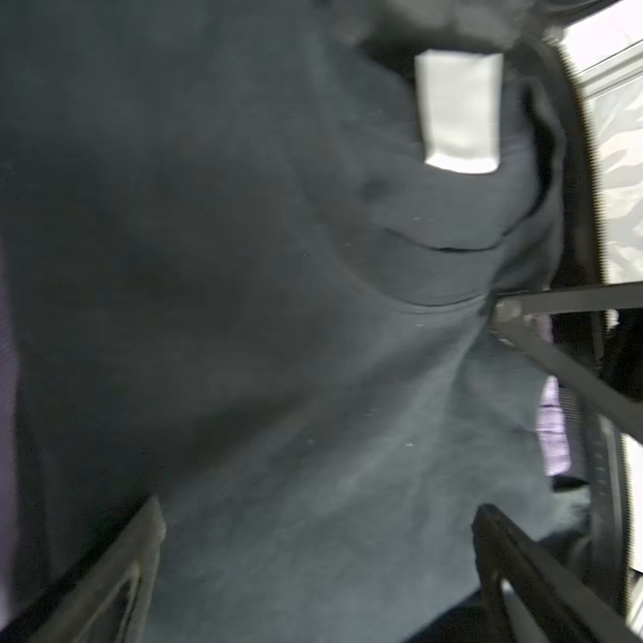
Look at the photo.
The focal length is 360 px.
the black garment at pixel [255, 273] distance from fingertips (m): 0.068
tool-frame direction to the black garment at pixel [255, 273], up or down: up
